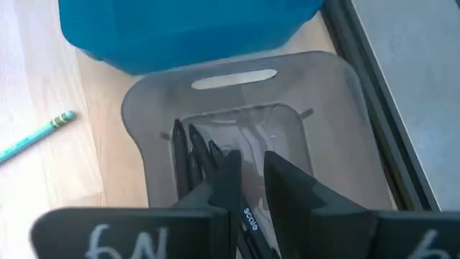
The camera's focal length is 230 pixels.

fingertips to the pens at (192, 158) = 10 centimeters
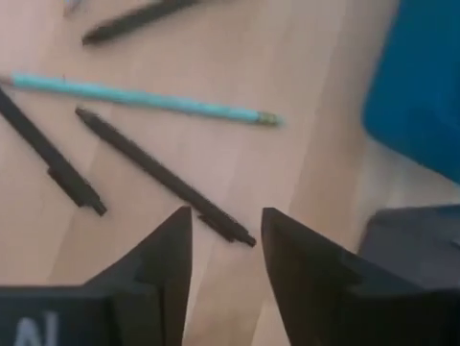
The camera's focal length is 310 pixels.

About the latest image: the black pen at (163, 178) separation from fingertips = 9 centimeters
